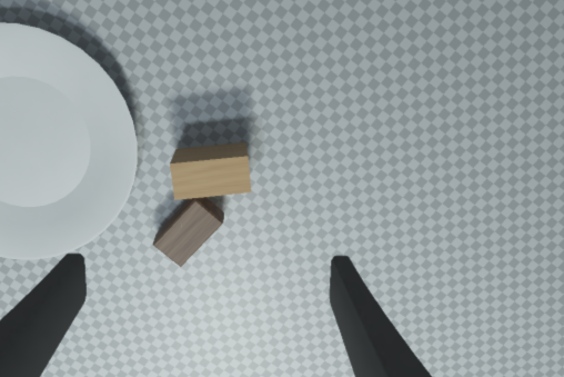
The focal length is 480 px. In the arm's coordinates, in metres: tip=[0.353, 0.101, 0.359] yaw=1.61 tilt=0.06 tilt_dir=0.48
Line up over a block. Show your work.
Block: at (210, 170)
Going straight down, the gripper lands at: (221, 112)
Error right in the image: about -0.009 m
Error up in the image: about -0.041 m
Image right, in the arm's axes = (cos(yaw), sin(yaw)) = (cos(1.61), sin(1.61)) = (-0.039, 0.999)
Image up, in the arm's axes = (-sin(yaw), cos(yaw)) = (-0.999, -0.039)
Move = error right * image right + error up * image up = -0.009 * (-0.039, 0.999) + (-0.041) * (-0.999, -0.039) = (0.041, -0.007) m
Goal = tip + move = (0.353, 0.101) + (0.041, -0.007) = (0.394, 0.094) m
Distance to move = sqrt(0.041^2 + (-0.007)^2) = 0.042 m
Lined up before moving (within 0.02 m)? 0.042 >= 0.02, so no
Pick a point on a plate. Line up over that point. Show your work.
Plate: at (13, 140)
Going straight down, the gripper lands at: (221, 112)
Error right in the image: about -0.192 m
Error up in the image: about -0.026 m
Image right, in the arm's axes = (cos(yaw), sin(yaw)) = (cos(1.61), sin(1.61)) = (-0.039, 0.999)
Image up, in the arm's axes = (-sin(yaw), cos(yaw)) = (-0.999, -0.039)
Move = error right * image right + error up * image up = -0.192 * (-0.039, 0.999) + (-0.026) * (-0.999, -0.039) = (0.033, -0.191) m
Goal = tip + move = (0.353, 0.101) + (0.033, -0.191) = (0.386, -0.090) m
Distance to move = sqrt(0.033^2 + (-0.191)^2) = 0.194 m
Lined up before moving (within 0.02 m)? 0.194 >= 0.02, so no
